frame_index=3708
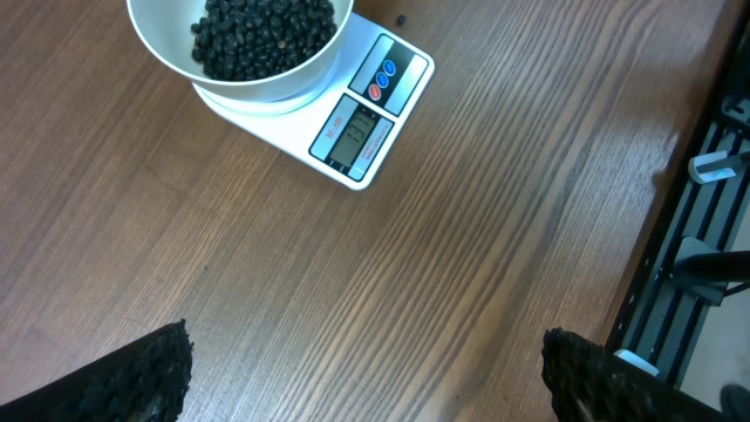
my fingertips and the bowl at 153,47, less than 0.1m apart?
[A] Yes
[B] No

[B]

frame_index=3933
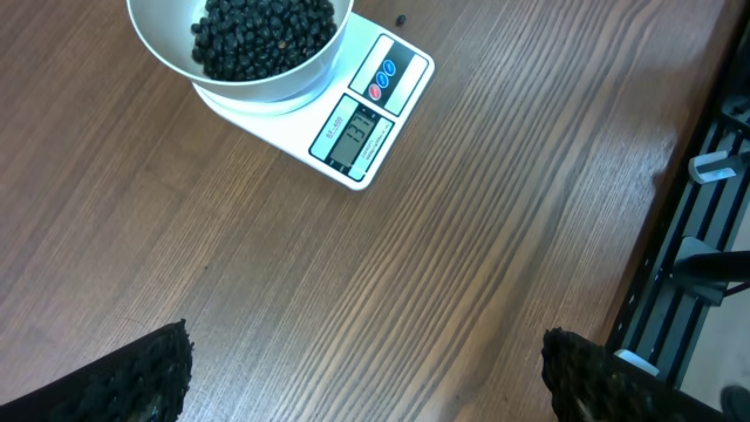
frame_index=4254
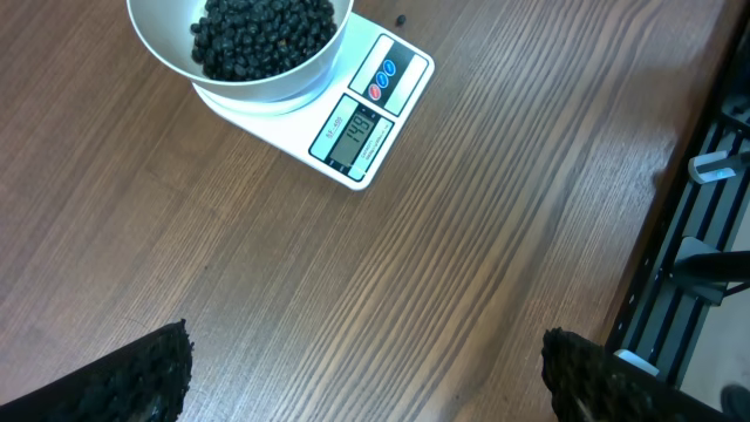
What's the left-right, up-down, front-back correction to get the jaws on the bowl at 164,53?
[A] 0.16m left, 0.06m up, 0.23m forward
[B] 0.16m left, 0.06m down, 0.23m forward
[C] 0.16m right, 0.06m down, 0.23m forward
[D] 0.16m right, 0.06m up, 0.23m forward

[A]

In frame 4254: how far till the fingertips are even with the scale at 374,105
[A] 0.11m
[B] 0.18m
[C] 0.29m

[C]

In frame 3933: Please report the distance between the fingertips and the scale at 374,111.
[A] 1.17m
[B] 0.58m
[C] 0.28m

[C]

